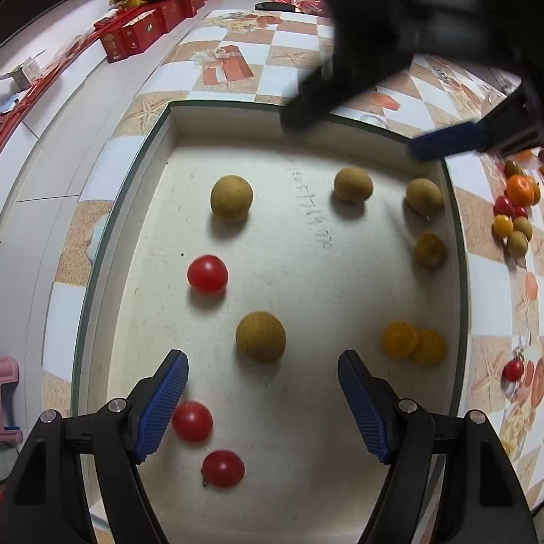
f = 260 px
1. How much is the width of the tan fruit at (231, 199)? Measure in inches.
0.9 in
